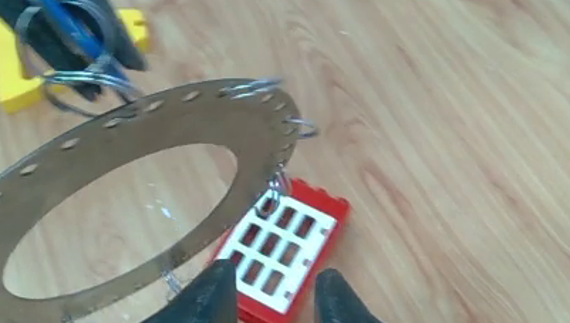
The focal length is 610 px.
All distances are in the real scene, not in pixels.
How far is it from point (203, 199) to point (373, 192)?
0.407ft

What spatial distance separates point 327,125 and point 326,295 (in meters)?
0.367

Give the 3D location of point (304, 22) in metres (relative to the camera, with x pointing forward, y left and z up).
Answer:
(0.540, -0.018, 0.120)

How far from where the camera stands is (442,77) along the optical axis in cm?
50.6

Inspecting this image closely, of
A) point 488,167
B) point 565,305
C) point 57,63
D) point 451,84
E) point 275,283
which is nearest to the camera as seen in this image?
point 57,63

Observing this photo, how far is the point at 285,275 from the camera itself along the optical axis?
0.379 meters

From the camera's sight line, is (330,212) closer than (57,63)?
No

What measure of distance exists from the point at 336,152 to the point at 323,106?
4.5 cm

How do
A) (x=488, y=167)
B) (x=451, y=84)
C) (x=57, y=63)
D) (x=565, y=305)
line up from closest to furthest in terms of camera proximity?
(x=57, y=63)
(x=565, y=305)
(x=488, y=167)
(x=451, y=84)

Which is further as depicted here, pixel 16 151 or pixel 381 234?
pixel 16 151

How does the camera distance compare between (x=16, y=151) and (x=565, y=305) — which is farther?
(x=16, y=151)

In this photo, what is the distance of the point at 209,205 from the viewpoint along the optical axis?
44.4cm

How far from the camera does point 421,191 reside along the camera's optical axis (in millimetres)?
449

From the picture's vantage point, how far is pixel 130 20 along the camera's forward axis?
1.709 feet

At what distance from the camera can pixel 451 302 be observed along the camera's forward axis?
40.3 cm

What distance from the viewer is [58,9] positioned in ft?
0.407

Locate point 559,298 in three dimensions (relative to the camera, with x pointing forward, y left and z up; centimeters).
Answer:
(40.3, -18.6, -9.3)

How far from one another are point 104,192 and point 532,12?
1.300 feet

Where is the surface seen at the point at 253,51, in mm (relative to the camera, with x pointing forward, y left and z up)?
(522, 26, 91)

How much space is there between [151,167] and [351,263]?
0.548 feet

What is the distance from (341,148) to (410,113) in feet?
0.213

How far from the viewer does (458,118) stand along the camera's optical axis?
19.04 inches

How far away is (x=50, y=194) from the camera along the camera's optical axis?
147 millimetres
